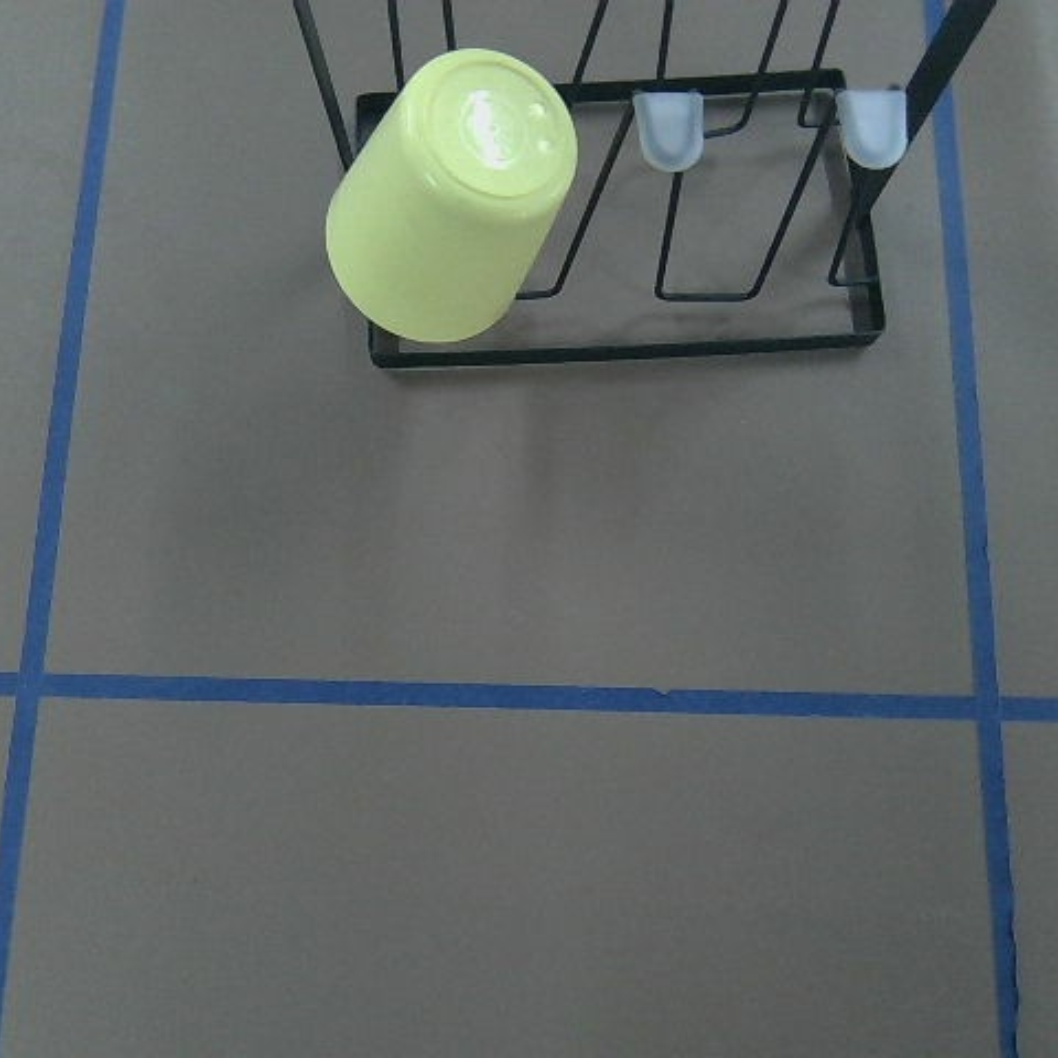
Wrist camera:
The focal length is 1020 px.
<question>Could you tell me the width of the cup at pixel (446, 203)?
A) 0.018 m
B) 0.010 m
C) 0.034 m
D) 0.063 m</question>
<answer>D</answer>
